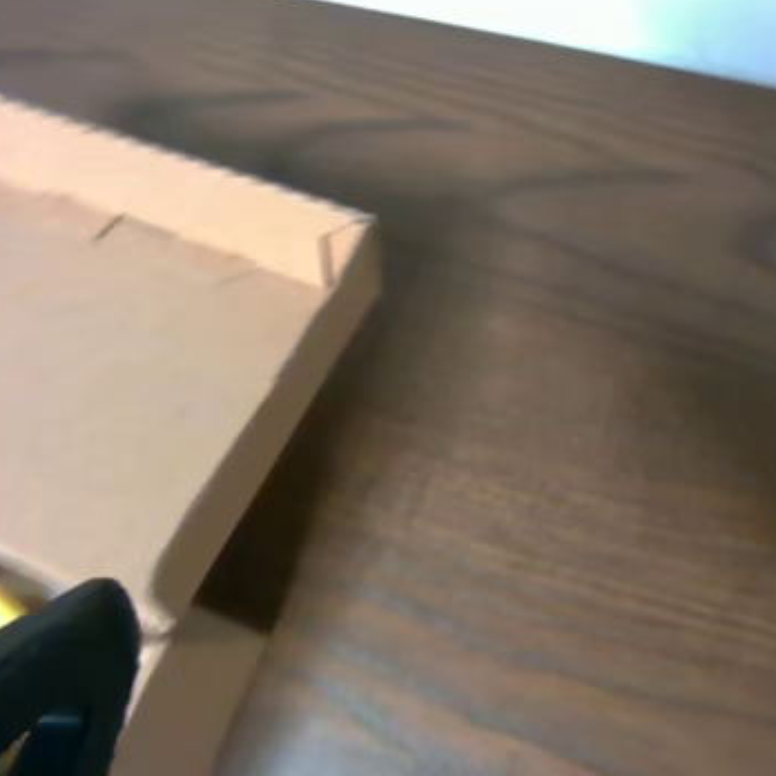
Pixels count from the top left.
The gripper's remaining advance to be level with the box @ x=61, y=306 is 16.9 cm.
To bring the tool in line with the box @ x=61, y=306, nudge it left.
